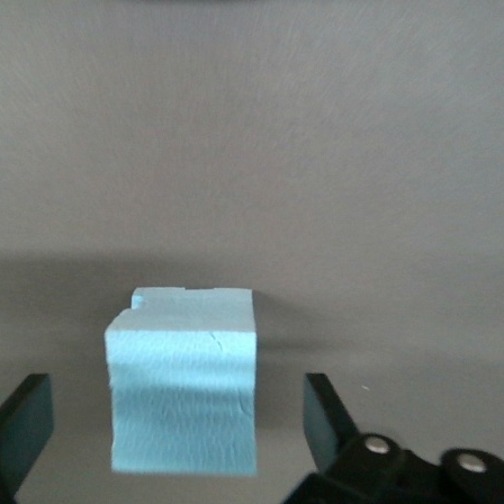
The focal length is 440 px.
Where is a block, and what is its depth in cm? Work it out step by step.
Location: (183, 347)
Endpoints: (110, 381), (254, 381)
Size in the image = 254 - 110 = 144 px
Real size ≈ 5.2 cm
Distance from the camera = focal length * real size / size in the image = 440 * 5.2 / 144 = 15.9 cm
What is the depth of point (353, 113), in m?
0.218
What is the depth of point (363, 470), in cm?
9.6
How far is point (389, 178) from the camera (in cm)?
22.2
